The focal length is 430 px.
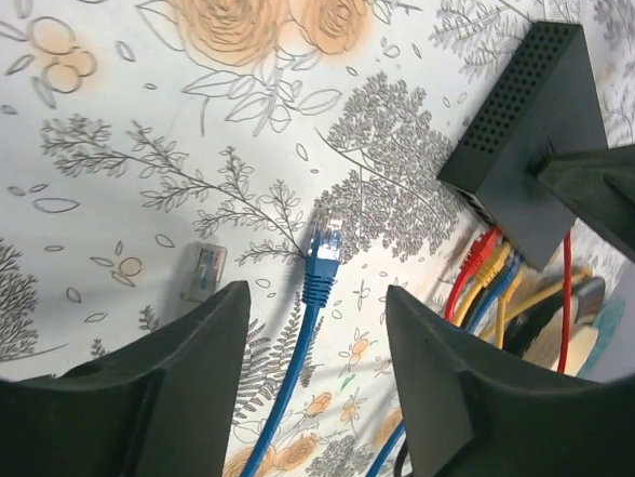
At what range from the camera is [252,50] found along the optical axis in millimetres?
139

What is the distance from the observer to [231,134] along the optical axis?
5.80 inches

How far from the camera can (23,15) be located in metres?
0.101

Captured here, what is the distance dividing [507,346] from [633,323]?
40.8 centimetres

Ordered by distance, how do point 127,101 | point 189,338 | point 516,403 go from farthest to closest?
point 127,101 → point 189,338 → point 516,403

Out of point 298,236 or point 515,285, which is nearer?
point 298,236

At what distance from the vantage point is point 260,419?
22.8 cm

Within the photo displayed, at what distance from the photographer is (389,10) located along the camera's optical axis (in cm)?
16.5

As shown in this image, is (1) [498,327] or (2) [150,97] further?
(1) [498,327]

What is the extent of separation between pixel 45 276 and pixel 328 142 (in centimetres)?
11.2

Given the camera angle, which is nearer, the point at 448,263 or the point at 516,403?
the point at 516,403

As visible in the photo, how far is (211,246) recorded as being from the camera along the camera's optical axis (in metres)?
0.162

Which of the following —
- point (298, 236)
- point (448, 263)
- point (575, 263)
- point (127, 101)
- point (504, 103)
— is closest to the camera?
point (127, 101)

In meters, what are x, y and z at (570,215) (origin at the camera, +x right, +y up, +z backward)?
(0.187, 0.017, -0.308)

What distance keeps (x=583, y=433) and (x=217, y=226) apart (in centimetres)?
13.6

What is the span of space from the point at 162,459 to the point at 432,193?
0.654 feet

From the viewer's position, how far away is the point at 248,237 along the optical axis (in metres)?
0.171

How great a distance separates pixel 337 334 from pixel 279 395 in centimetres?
5.6

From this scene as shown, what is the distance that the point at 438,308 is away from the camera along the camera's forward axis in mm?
303

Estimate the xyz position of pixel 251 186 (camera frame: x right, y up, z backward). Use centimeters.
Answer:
(-2.5, 2.0, -16.1)

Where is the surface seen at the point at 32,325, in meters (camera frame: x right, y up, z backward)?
(-0.090, -0.027, -0.133)

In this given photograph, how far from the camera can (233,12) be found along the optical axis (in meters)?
0.130

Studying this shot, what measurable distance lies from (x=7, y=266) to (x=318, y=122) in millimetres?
114
